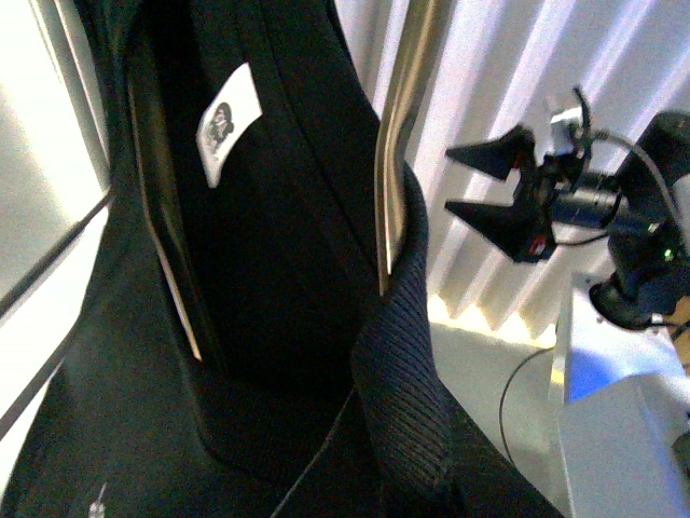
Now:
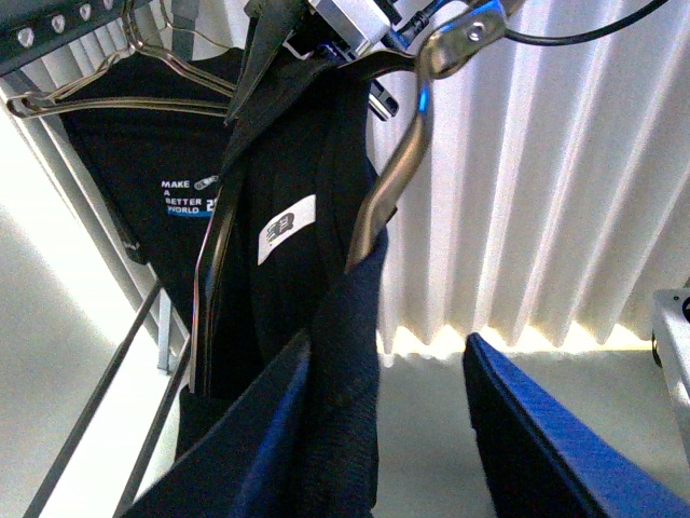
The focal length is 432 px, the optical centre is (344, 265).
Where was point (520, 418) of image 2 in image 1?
on the gripper
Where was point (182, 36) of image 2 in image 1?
out of view
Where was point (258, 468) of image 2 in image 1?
on the gripper
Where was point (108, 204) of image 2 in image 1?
[93, 56]
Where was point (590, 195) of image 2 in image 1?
hidden
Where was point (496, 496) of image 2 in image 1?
on the gripper
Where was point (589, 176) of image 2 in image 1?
hidden
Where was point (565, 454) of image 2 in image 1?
on the gripper
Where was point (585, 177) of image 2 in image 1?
hidden
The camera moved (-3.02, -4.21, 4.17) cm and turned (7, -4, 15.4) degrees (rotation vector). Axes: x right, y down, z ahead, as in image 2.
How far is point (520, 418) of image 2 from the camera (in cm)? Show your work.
Match in image 1: it moves with the camera, so can't triangulate
Estimated depth ≈ 7.5 cm
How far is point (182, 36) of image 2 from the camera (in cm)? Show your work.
Match in image 1: out of view, so can't triangulate
Estimated depth ≈ 68.6 cm
